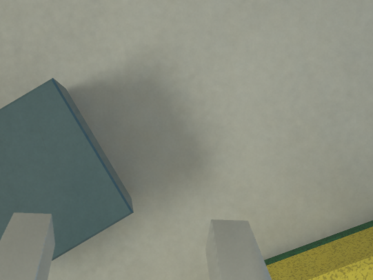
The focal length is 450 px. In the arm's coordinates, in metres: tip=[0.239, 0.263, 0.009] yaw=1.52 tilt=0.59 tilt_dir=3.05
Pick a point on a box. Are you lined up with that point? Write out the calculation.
Box: pixel (20, 177)
Going straight down, the gripper lands at: (126, 187)
Error right in the picture ~ -0.037 m
Error up in the picture ~ 0.007 m
Picture right, in the arm's axes = (cos(yaw), sin(yaw)) = (cos(1.52), sin(1.52)) = (0.051, 0.999)
Picture up, in the arm's axes = (-sin(yaw), cos(yaw)) = (-0.999, 0.051)
Move = error right * picture right + error up * picture up = -0.037 * (0.051, 0.999) + 0.007 * (-0.999, 0.051) = (-0.009, -0.037) m
Goal = tip + move = (0.239, 0.263) + (-0.009, -0.037) = (0.230, 0.226) m
Length of the move = sqrt((-0.009)**2 + (-0.037)**2) = 0.038 m
Lined up (within 0.02 m)? 0.038 >= 0.02, so no
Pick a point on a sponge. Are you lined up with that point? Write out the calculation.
Sponge: pixel (362, 278)
Going straight down, the gripper lands at: (126, 187)
Error right in the picture ~ 0.089 m
Error up in the picture ~ -0.026 m
Picture right, in the arm's axes = (cos(yaw), sin(yaw)) = (cos(1.52), sin(1.52)) = (0.051, 0.999)
Picture up, in the arm's axes = (-sin(yaw), cos(yaw)) = (-0.999, 0.051)
Move = error right * picture right + error up * picture up = 0.089 * (0.051, 0.999) + (-0.026) * (-0.999, 0.051) = (0.031, 0.088) m
Goal = tip + move = (0.239, 0.263) + (0.031, 0.088) = (0.270, 0.351) m
Length of the move = sqrt(0.031**2 + 0.088**2) = 0.093 m
Lined up (within 0.02 m)? 0.093 >= 0.02, so no
